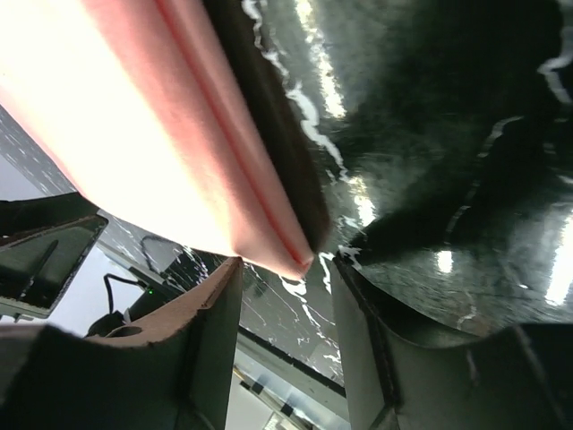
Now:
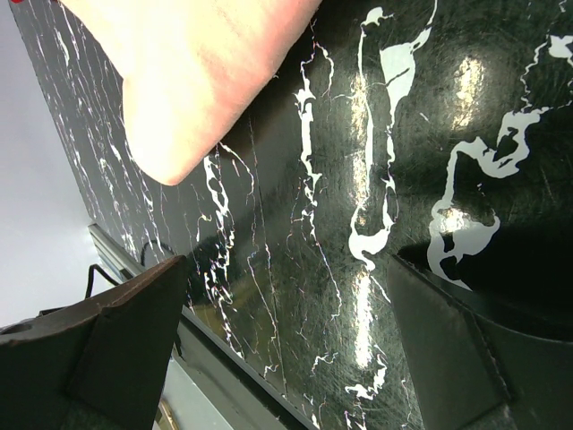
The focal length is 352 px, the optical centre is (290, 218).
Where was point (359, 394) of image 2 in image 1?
[333, 360]
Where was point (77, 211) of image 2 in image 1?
hidden
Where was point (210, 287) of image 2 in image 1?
hidden
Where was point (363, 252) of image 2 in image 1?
[295, 292]
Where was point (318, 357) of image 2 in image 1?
[299, 338]
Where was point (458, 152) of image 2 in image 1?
[323, 257]
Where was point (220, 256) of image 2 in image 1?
[202, 274]
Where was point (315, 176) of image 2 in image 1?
hidden
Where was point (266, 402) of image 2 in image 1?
[280, 355]
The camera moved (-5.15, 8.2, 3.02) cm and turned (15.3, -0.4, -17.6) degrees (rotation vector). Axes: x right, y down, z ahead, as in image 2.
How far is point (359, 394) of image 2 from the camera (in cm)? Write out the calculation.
In image 1: (333, 360)
Lens distortion: small
Without the rotation = (333, 360) rotated by (-15.3, 0.4, 17.6) degrees = (274, 493)
Shift in y = 493 - 394 = 99 px
Pixels from centre = 493 - 218 = 275 px
Depth = (focal length * move down - pixels from centre * move ahead) / shift = (352 * 8.2 - 275 * 3.02) / 99 = (2886.4 - 830.5) / 99 = 2055.9 / 99 = 20.8 cm
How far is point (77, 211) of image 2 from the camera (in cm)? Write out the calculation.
In image 1: hidden, so can't triangulate
Estimated depth: about 72.3 cm
